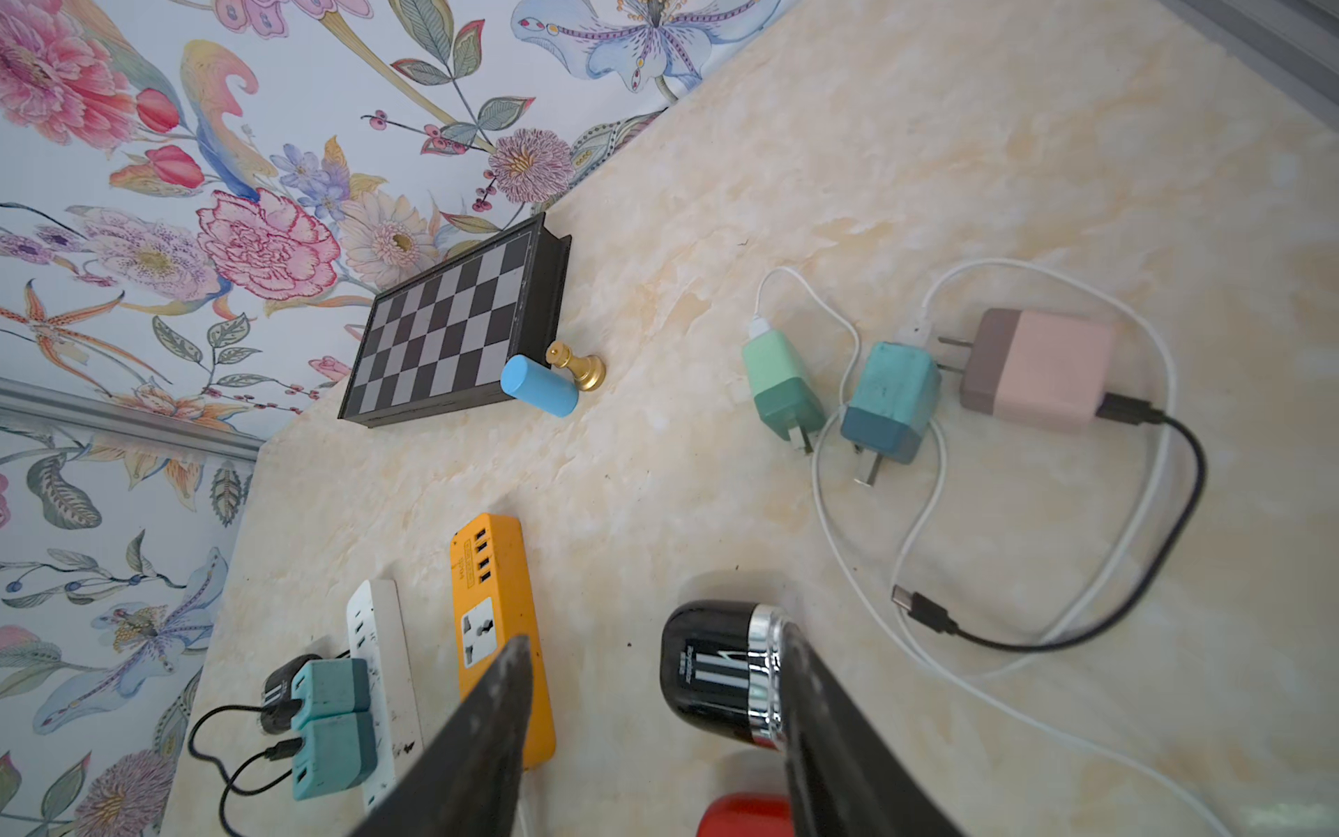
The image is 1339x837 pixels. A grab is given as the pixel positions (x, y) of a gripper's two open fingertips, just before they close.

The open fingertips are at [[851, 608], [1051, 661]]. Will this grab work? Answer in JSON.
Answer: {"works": false, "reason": "blocked"}

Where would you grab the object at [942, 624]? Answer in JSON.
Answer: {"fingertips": [[920, 708], [962, 555]]}

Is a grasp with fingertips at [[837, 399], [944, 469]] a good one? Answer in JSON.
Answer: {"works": true}

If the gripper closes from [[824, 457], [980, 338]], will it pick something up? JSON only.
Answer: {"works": true}

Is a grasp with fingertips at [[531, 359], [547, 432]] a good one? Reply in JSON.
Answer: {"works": true}

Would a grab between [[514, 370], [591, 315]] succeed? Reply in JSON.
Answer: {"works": false, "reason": "misses"}

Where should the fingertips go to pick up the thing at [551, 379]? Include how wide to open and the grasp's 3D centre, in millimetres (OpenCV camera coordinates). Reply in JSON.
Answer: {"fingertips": [[534, 423], [575, 338]], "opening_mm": 71, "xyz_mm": [-79, -16, 372]}

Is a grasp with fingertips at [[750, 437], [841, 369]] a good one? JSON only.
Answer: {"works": true}

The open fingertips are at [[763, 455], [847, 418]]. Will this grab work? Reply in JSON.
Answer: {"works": false, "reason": "blocked"}

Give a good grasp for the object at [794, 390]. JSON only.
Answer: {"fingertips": [[750, 404], [830, 370]]}

